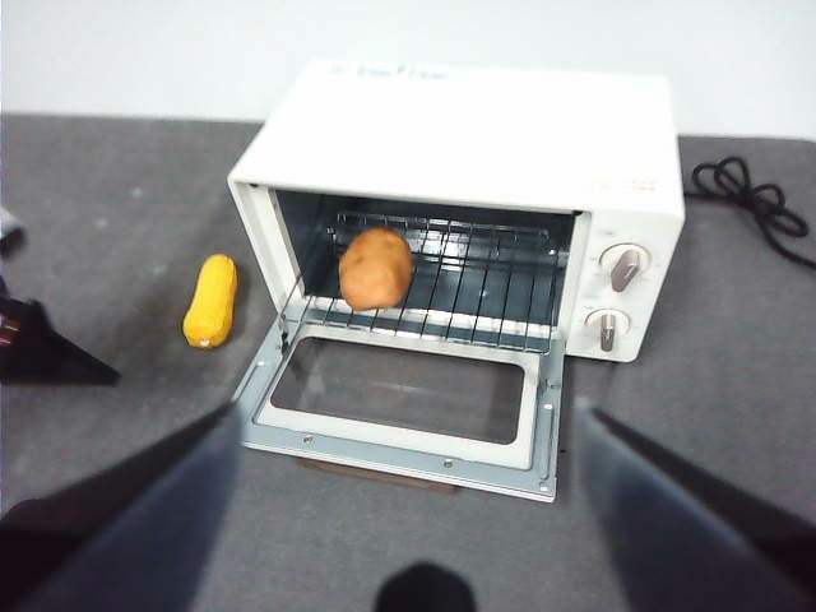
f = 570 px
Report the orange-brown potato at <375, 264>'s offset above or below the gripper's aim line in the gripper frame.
down by 75 millimeters
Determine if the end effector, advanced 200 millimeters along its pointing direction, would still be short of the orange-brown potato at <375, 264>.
yes
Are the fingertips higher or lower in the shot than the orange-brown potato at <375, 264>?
lower
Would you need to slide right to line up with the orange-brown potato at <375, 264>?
no
